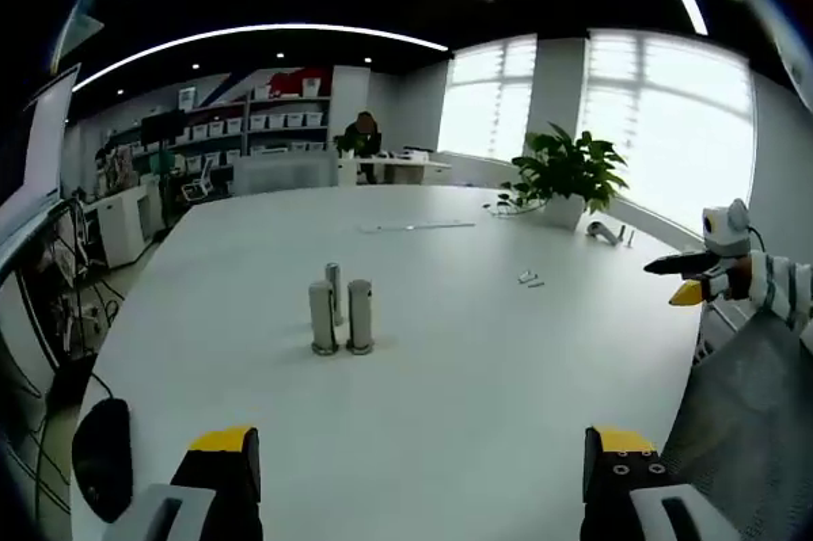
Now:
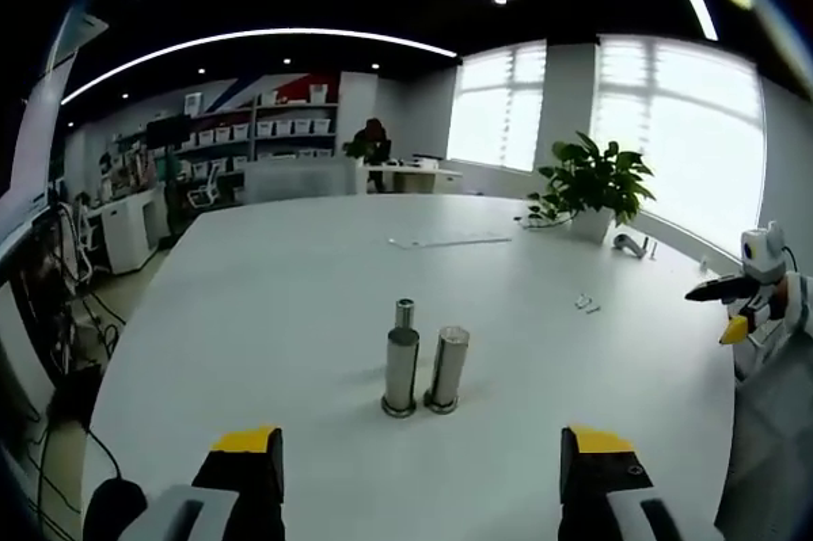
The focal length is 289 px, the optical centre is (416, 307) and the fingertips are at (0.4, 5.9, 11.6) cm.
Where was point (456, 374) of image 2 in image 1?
[367, 322]
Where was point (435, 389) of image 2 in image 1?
[352, 335]
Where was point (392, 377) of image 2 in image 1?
[316, 322]
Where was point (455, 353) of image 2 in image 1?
[361, 302]
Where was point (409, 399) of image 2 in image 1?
[331, 341]
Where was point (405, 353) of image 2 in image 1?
[322, 302]
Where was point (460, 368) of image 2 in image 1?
[369, 316]
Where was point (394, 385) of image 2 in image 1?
[317, 329]
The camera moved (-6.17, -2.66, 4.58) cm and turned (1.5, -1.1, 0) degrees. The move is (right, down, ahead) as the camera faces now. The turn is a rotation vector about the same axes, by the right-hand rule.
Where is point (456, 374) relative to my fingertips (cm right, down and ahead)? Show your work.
In image 1: (367, 322)
Lens distortion: small
Without the rotation = (367, 322) rotated by (-1.5, 1.1, 0) degrees = (373, 330)
Parallax in x = 373 - 456 = -83 px
Pixels from centre = 373 - 416 = -43 px
Depth = (focal length * move right - pixels from centre * move ahead) / parallax = (289 * (-6.17) - (-43) * 4.58) / (-83) = (-1783.13 - (-196.94)) / (-83) = -1586.19 / (-83) = 19.1 cm
Right of the camera ~ 2.7 cm
Down from the camera ~ 4.6 cm
From the fingertips = (right, down, depth) - fingertips = (2.7, 4.6, 19.1) - (0.4, 5.9, 11.6) = (2.3, -1.3, 7.5) cm
Between the fingers? no
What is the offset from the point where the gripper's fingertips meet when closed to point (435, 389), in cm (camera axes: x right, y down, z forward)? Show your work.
In image 1: (352, 335)
Lens distortion: small
Without the rotation = (352, 335) rotated by (-1.5, 1.1, 0) degrees = (358, 343)
Parallax in x = 358 - 435 = -77 px
Pixels from centre = 358 - 416 = -58 px
Depth = (focal length * move right - pixels from centre * move ahead) / parallax = (289 * (-6.17) - (-58) * 4.58) / (-77) = (-1783.13 - (-265.64)) / (-77) = -1517.49 / (-77) = 19.7 cm
Right of the camera ~ 1.3 cm
Down from the camera ~ 5.8 cm
From the fingertips = (right, down, depth) - fingertips = (1.3, 5.8, 19.7) - (0.4, 5.9, 11.6) = (0.9, -0.1, 8.1) cm
Between the fingers? no
